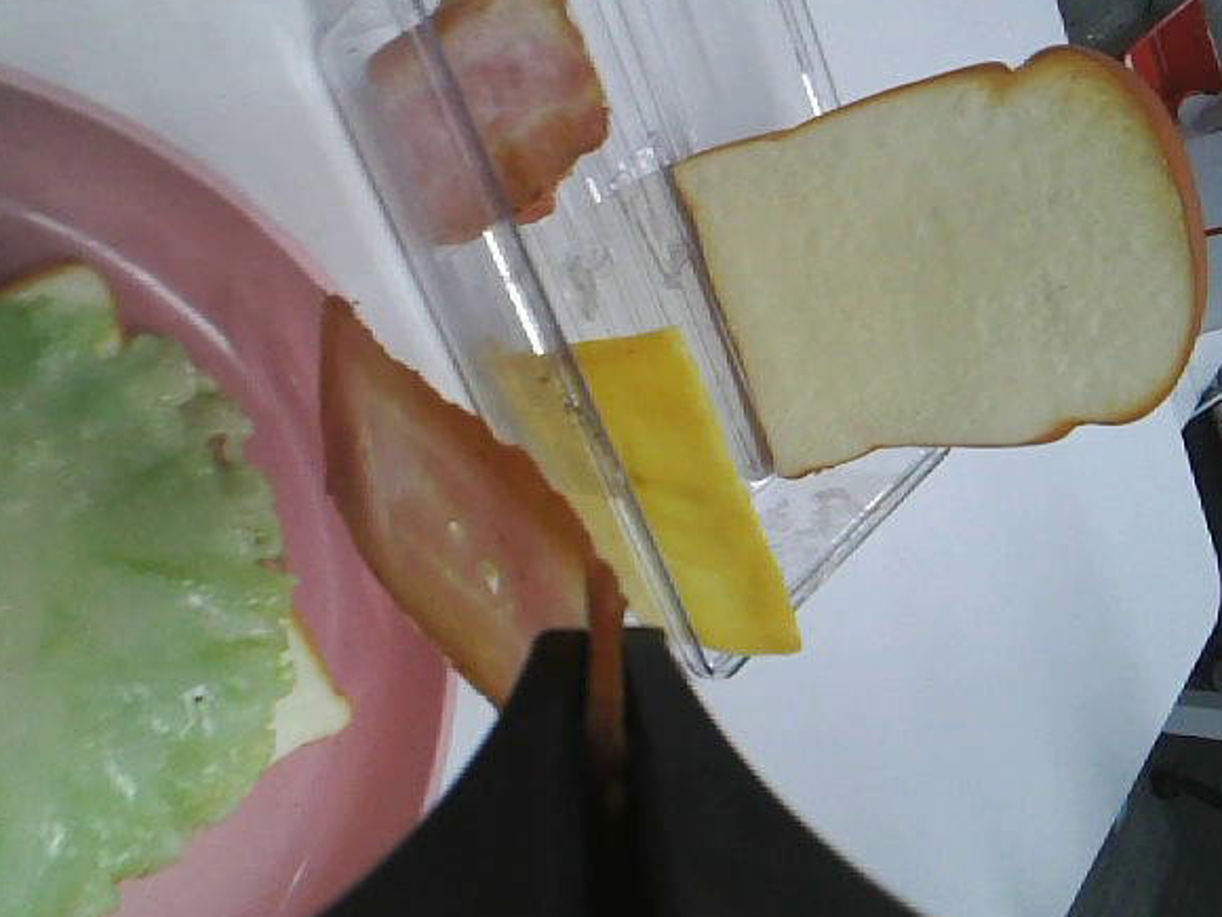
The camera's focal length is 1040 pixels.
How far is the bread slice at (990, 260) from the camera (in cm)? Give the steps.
Real span ≈ 13.3 cm
Edge pixels: (732, 337), (1197, 200)
Span in the image = √((1197 − 732)² + (337 − 200)²) = 485 px
Depth = focal length × real span ÷ span in the image = 1040 × 13.3 ÷ 485 = 28.5 cm
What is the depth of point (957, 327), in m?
0.288
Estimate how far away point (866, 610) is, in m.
0.386
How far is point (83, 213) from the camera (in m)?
0.202
